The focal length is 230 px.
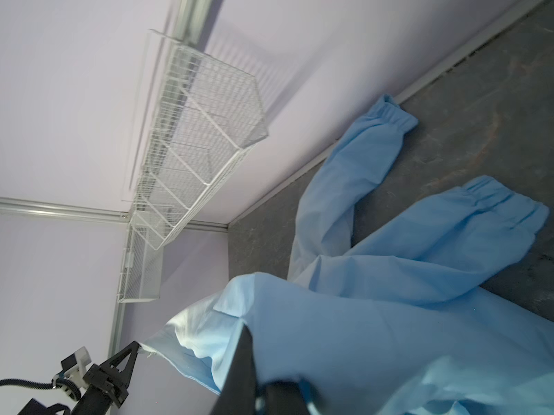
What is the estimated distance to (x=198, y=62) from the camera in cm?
32.0

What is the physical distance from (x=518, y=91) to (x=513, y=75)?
24 millimetres

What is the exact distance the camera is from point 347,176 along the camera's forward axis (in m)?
0.464

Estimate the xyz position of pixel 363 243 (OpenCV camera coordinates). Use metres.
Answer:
(0.148, 0.058, 0.420)

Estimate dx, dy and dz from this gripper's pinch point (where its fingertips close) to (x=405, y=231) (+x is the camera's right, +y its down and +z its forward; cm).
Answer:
(20.7, -1.4, 28.4)

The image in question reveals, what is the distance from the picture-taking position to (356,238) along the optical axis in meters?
0.491

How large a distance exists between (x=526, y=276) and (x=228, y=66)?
1.502 ft

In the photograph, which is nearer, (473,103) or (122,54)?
(122,54)

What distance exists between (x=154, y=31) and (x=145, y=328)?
0.838 m

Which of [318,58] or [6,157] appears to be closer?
[318,58]

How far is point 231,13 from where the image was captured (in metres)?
0.306

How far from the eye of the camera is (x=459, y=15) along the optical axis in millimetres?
330

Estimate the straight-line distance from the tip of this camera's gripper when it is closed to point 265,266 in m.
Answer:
0.653

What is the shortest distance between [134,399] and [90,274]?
395mm

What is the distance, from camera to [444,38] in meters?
0.354

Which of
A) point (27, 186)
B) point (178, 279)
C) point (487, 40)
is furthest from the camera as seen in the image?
point (178, 279)

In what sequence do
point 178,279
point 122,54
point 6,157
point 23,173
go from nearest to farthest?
1. point 122,54
2. point 6,157
3. point 23,173
4. point 178,279

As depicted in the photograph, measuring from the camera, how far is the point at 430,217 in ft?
1.192

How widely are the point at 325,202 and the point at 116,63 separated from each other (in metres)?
0.416

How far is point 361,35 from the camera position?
1.130ft

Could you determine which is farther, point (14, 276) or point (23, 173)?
point (14, 276)

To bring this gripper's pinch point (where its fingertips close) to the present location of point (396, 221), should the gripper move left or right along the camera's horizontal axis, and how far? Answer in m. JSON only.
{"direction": "right", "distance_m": 0.199}

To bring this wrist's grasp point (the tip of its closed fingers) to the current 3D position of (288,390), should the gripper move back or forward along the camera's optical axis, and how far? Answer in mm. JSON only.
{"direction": "back", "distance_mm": 31}

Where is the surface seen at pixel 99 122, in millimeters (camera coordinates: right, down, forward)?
(-341, -153, 414)

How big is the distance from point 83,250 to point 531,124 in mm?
1070

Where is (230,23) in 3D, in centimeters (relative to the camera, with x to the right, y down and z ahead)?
(-6.6, -24.4, 31.7)

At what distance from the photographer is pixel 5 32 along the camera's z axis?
0.258 meters
